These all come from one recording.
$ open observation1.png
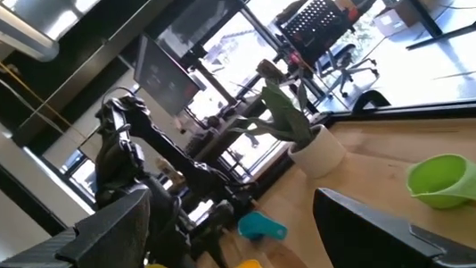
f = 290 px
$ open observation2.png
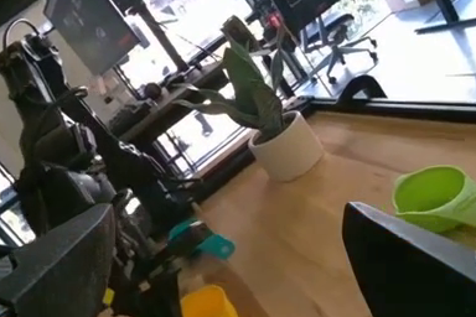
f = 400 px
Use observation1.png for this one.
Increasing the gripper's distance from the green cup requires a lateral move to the left.
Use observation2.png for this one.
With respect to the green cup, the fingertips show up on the left side of the frame.
